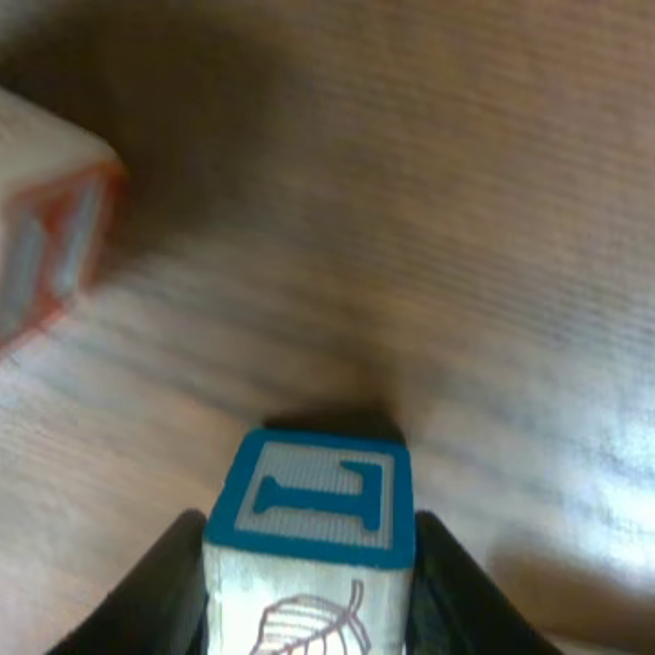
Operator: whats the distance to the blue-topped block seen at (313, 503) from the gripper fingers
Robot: 1.3 cm
